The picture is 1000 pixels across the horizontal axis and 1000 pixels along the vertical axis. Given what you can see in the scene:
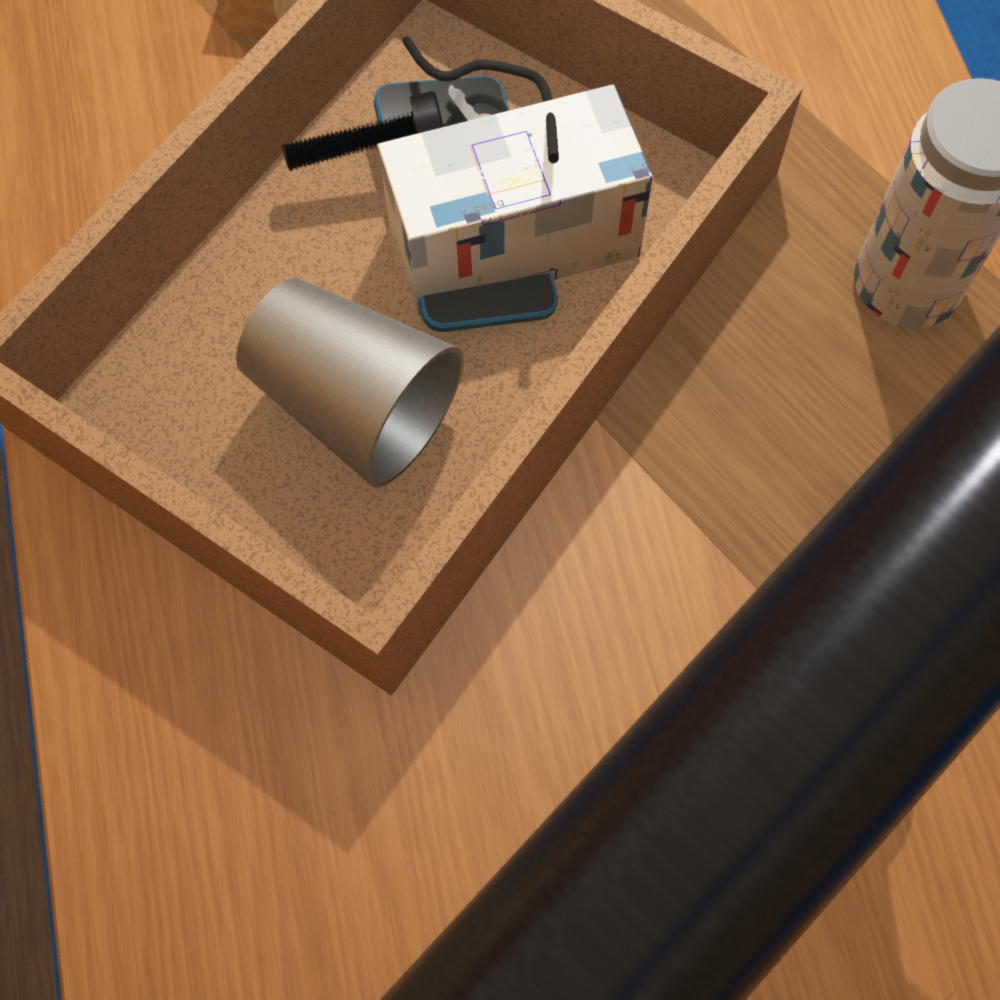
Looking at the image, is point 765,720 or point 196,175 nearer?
point 765,720

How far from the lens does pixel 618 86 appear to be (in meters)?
0.788

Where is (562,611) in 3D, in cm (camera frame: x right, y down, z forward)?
(3.2, 5.7, 68.4)

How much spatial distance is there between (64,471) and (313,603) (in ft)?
0.637

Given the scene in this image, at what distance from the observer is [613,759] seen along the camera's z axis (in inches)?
10.58

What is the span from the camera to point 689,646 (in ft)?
2.219

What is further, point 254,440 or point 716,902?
point 254,440

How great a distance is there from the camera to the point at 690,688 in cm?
26.9

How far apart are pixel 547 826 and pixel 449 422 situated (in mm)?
466

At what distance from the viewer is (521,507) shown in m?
0.686

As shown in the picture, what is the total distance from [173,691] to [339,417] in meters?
0.161

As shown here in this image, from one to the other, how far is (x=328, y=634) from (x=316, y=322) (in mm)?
154

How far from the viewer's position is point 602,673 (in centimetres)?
67.2

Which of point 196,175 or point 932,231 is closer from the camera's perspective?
point 932,231

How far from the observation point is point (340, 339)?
655 millimetres

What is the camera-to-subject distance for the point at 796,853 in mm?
251

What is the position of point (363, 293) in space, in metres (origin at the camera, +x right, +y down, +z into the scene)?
(-0.077, -0.116, 0.753)
